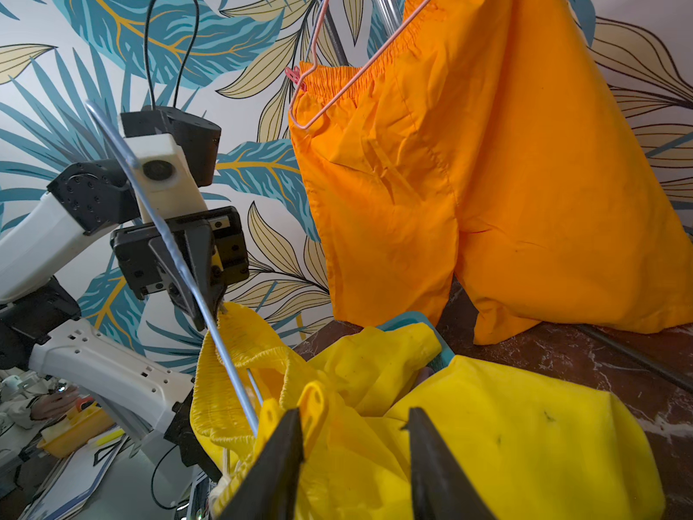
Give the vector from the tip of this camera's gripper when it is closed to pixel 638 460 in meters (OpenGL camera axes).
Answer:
(0.163, -0.056, -0.067)

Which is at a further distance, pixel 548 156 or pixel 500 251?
pixel 500 251

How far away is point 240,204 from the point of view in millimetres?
713

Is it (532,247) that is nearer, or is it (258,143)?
(532,247)

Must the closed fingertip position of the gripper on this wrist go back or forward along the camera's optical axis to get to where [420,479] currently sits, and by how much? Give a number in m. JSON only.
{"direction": "back", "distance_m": 0.019}

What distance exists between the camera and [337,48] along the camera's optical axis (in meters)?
0.716

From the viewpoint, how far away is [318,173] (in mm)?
543

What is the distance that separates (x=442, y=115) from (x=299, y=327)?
0.633 meters

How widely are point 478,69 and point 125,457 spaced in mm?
955

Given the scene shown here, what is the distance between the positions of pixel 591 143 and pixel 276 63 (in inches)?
25.56

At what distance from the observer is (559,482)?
152 millimetres

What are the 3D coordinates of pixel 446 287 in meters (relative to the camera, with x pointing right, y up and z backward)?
(0.166, -0.043, -0.480)

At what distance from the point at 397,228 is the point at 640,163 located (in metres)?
0.313

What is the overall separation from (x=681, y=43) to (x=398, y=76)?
0.376 metres

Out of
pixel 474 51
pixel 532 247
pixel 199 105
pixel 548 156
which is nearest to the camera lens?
pixel 474 51

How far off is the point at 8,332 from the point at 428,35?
1.975 feet

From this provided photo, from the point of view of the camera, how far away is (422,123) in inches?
13.87

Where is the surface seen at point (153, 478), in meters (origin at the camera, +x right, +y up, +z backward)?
(-0.368, -0.388, -0.567)

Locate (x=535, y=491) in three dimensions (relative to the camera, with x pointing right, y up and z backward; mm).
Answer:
(98, -112, -151)

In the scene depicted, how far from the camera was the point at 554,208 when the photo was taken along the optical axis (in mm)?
354

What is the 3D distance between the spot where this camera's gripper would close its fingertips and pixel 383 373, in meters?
0.236

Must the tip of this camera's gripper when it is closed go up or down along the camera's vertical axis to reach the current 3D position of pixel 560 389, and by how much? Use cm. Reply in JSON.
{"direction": "down", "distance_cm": 3.0}

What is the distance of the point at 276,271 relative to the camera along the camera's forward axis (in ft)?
2.534

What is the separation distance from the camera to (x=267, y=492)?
0.063 meters

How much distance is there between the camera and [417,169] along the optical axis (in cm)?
41.1

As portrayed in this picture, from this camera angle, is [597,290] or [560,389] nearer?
[560,389]

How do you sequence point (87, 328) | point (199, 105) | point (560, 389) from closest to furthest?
point (560, 389) < point (87, 328) < point (199, 105)
